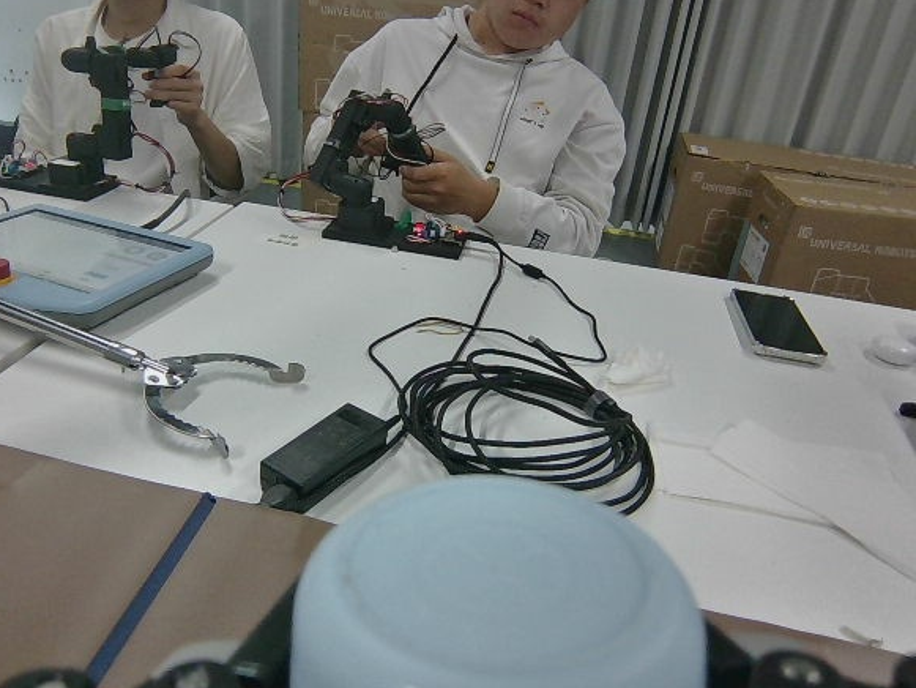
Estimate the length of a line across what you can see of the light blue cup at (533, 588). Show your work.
Actual size ≈ 6.3 cm
Endpoints: (298, 588), (688, 588)
Size in the image = 688 − 298 = 390 px
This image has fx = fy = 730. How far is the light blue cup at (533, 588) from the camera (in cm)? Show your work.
Distance = focal length × actual size ÷ size in the image = 730 × 6.3 ÷ 390 = 11.8 cm
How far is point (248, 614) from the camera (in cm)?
38.0
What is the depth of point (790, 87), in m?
2.85
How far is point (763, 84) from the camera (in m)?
2.86
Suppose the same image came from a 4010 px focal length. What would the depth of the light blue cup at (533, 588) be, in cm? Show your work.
Distance = focal length × actual size ÷ size in the image = 4010 × 6.3 ÷ 390 = 64.8 cm
